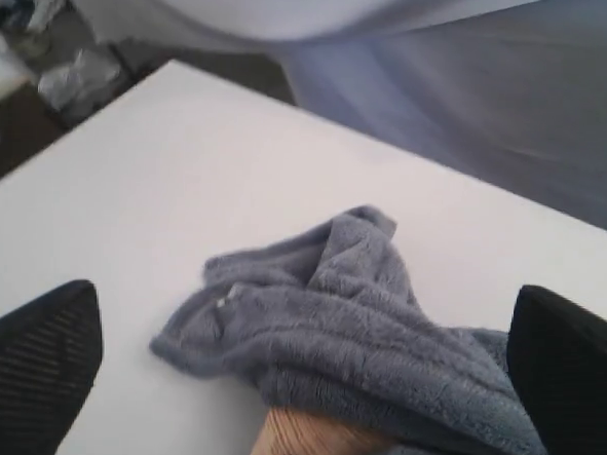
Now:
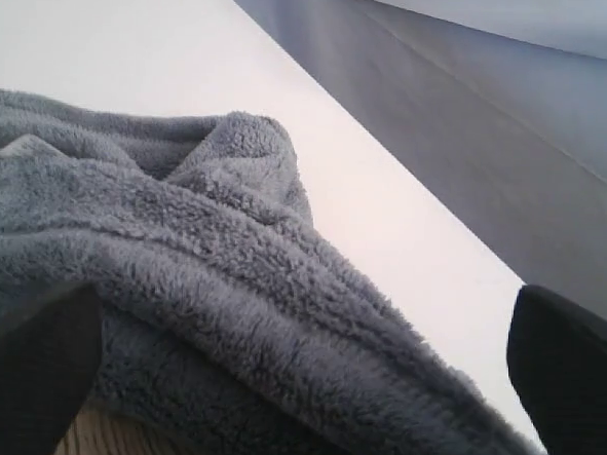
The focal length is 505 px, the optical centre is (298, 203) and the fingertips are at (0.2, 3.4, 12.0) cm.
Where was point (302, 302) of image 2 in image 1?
[366, 336]
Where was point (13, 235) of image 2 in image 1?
[244, 342]
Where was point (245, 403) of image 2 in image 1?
[354, 393]
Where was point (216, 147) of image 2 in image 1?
[333, 246]
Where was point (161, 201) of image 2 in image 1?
[298, 303]
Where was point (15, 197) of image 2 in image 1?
[241, 320]
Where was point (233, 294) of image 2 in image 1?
[334, 343]
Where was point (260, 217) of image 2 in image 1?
[347, 293]
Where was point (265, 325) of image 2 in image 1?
[350, 354]
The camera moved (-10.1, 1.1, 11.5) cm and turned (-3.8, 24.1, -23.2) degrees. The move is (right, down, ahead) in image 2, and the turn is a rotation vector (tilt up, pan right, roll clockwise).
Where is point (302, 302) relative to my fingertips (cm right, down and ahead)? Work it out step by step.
Same point in image 1: (366, 336)
Lens distortion: small
With the camera's turn undone = (366, 336) rotated by (3.8, -24.1, 23.2) degrees = (101, 280)
Disparity in x = 101 - 302 = -201 px
Pixels from centre = 101 - 298 = -197 px
Depth = (focal length * move right - pixels from centre * move ahead) / disparity = (505 * (-10.1) - (-197) * 11.5) / (-201) = (-5100.5 - (-2265.5)) / (-201) = -2835 / (-201) = 14.1 cm
Right of the camera = (x - centre x) * depth / focal length = (302 - 298) * 14.1 / 505 = 0.1 cm
Down from the camera = (y - centre y) * depth / focal length = (302 - 203) * 14.1 / 505 = 2.8 cm
Offset = (right, down, depth) - fingertips = (0.1, 2.8, 14.1) - (0.2, 3.4, 12.0) = (-0.1, -0.6, 2.1) cm
Between the fingers? no
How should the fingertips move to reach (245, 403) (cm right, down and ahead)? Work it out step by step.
Same point in image 1: (354, 393)
Lens distortion: small
With the camera's turn undone = (354, 393) rotated by (3.8, -24.1, 23.2) degrees = (64, 331)
Disparity in x = 64 - 245 = -181 px
Pixels from centre = 64 - 298 = -234 px
Depth = (focal length * move right - pixels from centre * move ahead) / disparity = (505 * (-10.1) - (-234) * 11.5) / (-181) = (-5100.5 - (-2691)) / (-181) = -2409.5 / (-181) = 13.3 cm
Right of the camera = (x - centre x) * depth / focal length = (245 - 298) * 13.3 / 505 = -1.4 cm
Down from the camera = (y - centre y) * depth / focal length = (403 - 203) * 13.3 / 505 = 5.3 cm
Offset = (right, down, depth) - fingertips = (-1.4, 5.3, 13.3) - (0.2, 3.4, 12.0) = (-1.6, 1.9, 1.3) cm
Between the fingers? no
